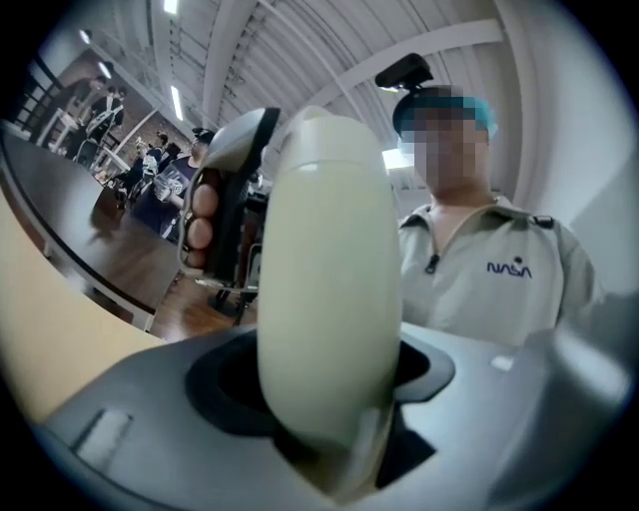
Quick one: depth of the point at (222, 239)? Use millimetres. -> around 102 mm
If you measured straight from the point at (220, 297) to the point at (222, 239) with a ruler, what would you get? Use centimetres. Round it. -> around 265 cm
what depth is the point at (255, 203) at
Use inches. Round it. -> around 7 in
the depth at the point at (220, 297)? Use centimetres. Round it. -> around 211 cm
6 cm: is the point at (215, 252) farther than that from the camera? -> yes
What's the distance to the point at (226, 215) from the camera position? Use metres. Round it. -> around 0.10 m
